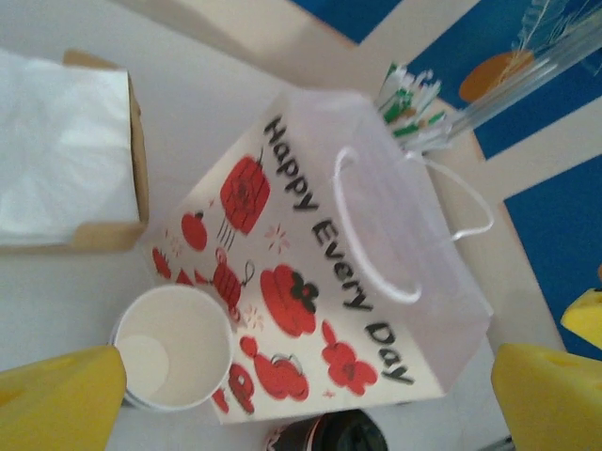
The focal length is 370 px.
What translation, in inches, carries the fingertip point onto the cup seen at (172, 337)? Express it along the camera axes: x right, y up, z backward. (-4.8, -2.8, -9.9)
